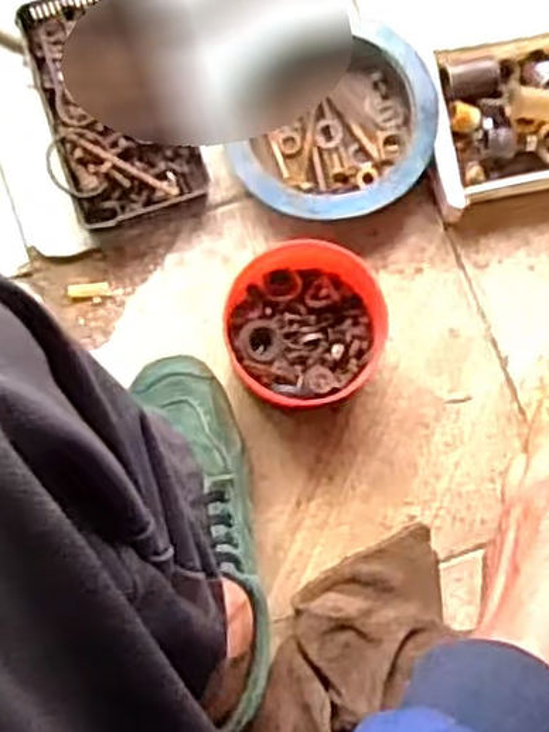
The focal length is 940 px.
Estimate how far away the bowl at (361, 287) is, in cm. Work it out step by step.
Endpoints: (304, 239), (304, 409)
True span ≈ 11.9 cm
Span in the image = 409 − 239 = 170 px
Distance = focal length × true span / span in the image = 940 × 11.9 / 170 = 65.8 cm
